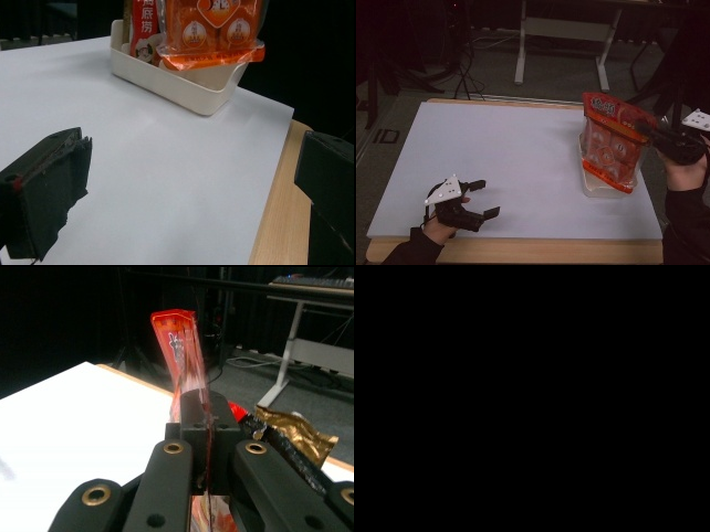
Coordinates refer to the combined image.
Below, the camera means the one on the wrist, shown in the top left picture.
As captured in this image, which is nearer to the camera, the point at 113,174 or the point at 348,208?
the point at 348,208

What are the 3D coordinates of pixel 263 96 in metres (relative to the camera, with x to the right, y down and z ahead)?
(0.204, -0.084, 0.572)

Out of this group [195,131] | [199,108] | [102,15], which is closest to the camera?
[195,131]

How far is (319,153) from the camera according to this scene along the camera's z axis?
7.9 centimetres

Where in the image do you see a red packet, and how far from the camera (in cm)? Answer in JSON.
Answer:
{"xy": [142, 30], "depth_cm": 39.6}

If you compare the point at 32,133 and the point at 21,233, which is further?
the point at 32,133

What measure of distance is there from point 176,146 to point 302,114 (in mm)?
362

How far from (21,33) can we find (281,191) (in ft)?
8.463

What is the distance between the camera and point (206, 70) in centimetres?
48.1

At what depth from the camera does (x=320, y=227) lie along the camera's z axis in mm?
81

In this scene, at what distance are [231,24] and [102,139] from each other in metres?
0.253

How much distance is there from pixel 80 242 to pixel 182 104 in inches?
10.66

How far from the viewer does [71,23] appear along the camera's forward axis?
154.2cm

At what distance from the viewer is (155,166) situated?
0.900 feet

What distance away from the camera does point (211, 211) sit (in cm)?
24.0

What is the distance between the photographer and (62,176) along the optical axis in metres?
0.078

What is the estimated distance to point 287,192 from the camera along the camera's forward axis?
0.323 metres

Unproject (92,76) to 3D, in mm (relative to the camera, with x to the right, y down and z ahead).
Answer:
(-152, -100, 424)
